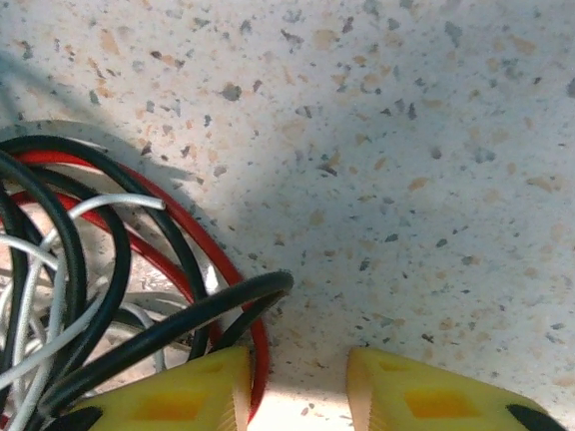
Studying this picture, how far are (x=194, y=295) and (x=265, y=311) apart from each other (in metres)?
0.02

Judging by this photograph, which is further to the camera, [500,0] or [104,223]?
[104,223]

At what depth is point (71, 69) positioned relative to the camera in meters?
0.08

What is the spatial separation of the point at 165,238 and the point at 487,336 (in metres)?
0.07

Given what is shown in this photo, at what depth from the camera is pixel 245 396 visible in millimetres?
83

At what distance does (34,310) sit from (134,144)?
54 mm

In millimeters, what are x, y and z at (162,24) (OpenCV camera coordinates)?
(-25, -37, 77)

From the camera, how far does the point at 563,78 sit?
0.219ft

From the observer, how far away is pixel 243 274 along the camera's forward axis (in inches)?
3.51

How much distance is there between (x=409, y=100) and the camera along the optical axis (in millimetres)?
72

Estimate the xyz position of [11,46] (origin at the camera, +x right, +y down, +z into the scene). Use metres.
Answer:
(-0.059, -0.036, 0.084)

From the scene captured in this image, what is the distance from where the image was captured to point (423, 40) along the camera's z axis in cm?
6.9

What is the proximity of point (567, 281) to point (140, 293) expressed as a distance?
94mm

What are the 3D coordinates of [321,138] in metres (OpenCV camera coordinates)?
(0.007, -0.015, 0.077)

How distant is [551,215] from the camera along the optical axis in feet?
0.24

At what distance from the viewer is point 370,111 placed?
2.92 inches

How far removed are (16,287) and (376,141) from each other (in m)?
0.08

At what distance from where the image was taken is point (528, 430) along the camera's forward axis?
55mm

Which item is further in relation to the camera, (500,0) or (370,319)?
(370,319)
